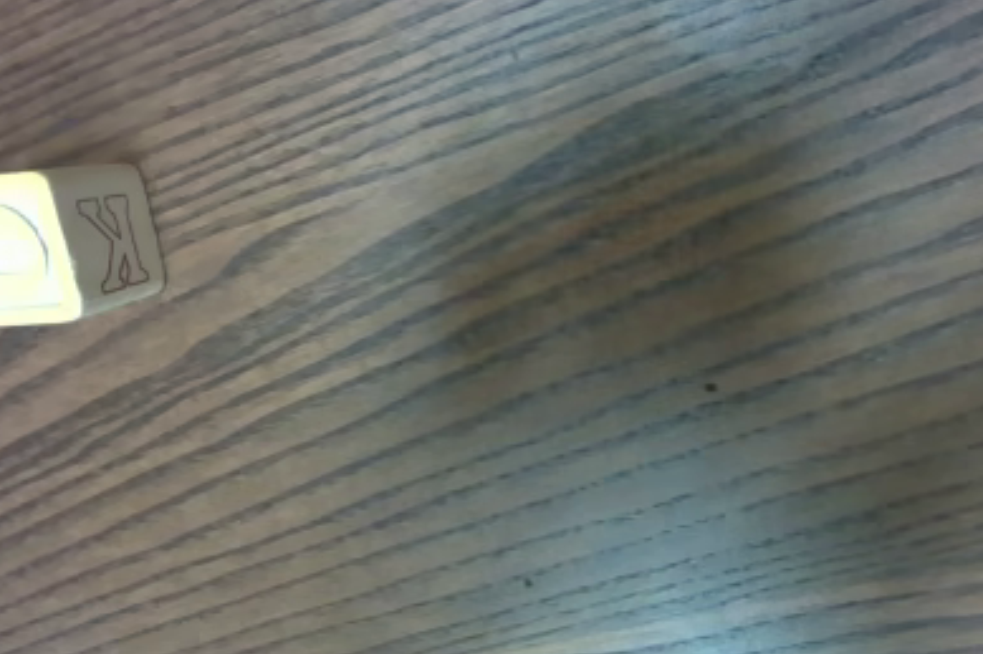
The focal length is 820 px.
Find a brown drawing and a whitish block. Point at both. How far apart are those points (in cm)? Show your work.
Brown drawing: pixel (104, 210), depth: about 17.3 cm
Whitish block: pixel (44, 238), depth: about 16.1 cm
Difference across the image: about 1.0 cm
Depth difference = 17.3 - 16.1 = 1.2 cm
Distance = sqrt(difference across the image^2 + depth difference^2) = sqrt(1.0^2 + 1.2^2) = 1.6 cm
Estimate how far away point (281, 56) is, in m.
0.17
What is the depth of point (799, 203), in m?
0.17
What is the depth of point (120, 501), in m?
0.22
